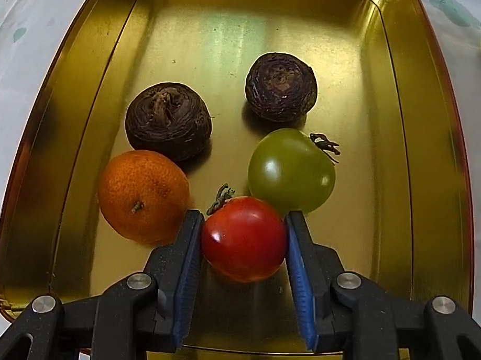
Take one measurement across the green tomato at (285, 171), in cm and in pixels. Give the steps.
Real span ~ 3.6 cm
Edge pixels: (249, 167), (335, 178)
Span in pixels = sqrt((335 - 249)**2 + (178 - 167)**2) = 87 px
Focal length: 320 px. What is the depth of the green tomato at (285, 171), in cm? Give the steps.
Depth = focal length * real span / span in pixels = 320 * 3.6 / 87 = 13.2 cm
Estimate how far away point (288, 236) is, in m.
0.11
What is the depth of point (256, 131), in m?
0.17
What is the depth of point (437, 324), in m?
0.06
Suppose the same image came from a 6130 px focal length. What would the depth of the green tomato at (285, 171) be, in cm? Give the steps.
Depth = focal length * real span / span in pixels = 6130 * 3.6 / 87 = 253.7 cm
